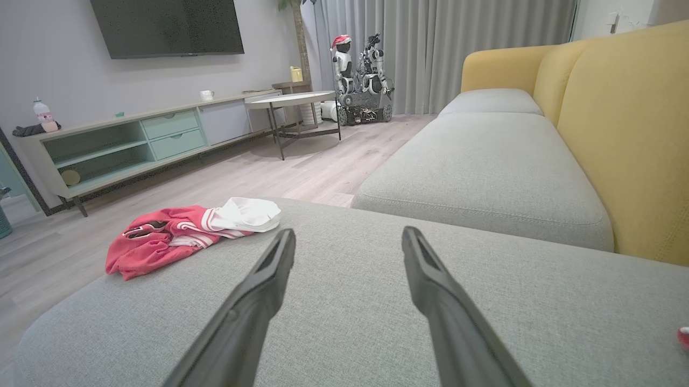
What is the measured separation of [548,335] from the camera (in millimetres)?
241

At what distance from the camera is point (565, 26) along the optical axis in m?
2.56

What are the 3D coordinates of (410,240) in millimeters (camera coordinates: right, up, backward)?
(24, -9, -98)

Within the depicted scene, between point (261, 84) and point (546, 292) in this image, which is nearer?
point (546, 292)

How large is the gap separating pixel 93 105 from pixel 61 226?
882mm

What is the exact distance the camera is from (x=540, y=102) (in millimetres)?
1634

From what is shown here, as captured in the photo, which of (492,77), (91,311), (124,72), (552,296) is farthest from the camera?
(492,77)

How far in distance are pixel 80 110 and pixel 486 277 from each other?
2543mm

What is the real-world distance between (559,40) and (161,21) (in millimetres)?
3747

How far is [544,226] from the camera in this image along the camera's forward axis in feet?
1.66

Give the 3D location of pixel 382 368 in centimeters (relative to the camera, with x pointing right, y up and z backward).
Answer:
(3.4, -13.7, -23.5)

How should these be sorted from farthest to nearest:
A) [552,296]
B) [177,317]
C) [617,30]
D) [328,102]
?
[328,102] → [617,30] → [177,317] → [552,296]

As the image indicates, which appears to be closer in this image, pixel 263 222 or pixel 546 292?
pixel 546 292

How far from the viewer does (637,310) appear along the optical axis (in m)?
0.25

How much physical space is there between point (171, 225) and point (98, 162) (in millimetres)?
1971

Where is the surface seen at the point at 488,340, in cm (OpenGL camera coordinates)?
(3.4, -2.9, -6.1)

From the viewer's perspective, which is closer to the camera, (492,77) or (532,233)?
(532,233)

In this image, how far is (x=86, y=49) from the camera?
1.69m

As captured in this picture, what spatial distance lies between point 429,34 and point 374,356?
12.737 feet

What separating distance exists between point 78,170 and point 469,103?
2.59 m

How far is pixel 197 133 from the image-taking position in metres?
2.15

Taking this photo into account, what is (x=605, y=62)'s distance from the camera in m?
0.75

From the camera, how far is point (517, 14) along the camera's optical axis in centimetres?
271.3
